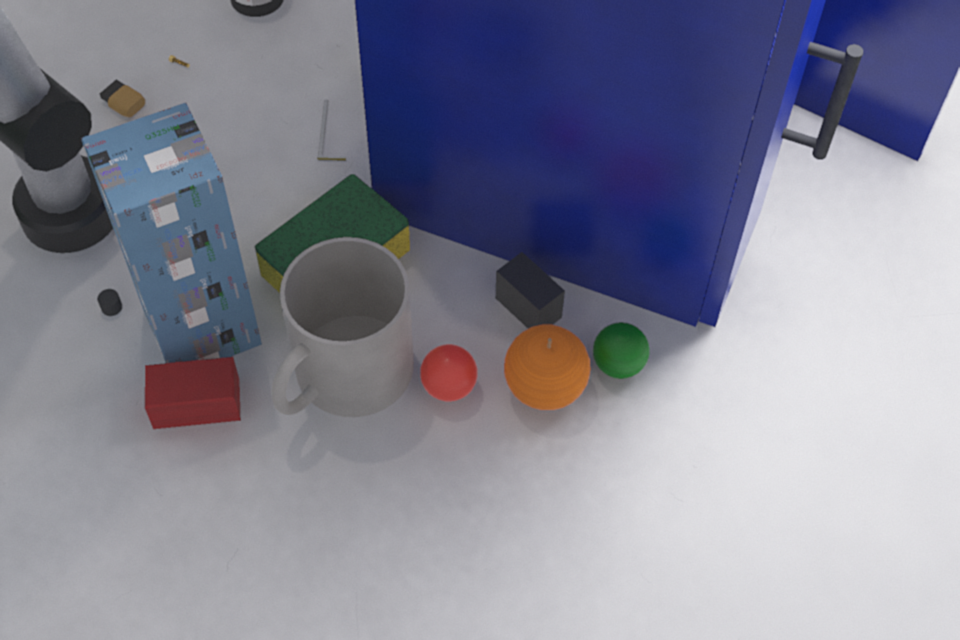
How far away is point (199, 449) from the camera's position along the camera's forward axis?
1.024 m

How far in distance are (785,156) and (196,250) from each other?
516 mm

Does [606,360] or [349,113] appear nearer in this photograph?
[606,360]

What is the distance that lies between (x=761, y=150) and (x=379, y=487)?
14.24 inches

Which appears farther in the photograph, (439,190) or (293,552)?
(439,190)

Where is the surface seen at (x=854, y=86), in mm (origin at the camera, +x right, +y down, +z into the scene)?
(310, -193, 1148)

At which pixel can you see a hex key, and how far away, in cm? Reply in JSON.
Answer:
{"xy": [322, 137], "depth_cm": 117.7}

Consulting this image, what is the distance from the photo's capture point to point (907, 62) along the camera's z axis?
3.602 ft

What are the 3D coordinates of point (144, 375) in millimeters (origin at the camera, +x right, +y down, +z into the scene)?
(-255, 42, 1057)

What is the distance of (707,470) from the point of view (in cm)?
101.9

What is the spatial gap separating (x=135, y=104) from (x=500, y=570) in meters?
0.518

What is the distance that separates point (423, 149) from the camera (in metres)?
1.041

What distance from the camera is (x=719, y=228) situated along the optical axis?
3.198 feet

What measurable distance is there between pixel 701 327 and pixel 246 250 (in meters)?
0.368

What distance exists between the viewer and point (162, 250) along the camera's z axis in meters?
0.926

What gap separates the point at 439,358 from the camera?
101.9 cm

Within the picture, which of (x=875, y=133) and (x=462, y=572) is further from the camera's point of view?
(x=875, y=133)

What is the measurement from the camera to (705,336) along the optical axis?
108.0cm
